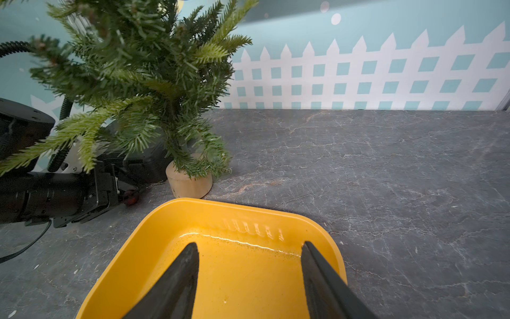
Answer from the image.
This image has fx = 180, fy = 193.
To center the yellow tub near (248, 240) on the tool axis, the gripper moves 0.5 cm left and 13.3 cm down.
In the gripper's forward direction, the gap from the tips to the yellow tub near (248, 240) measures 11.8 cm.
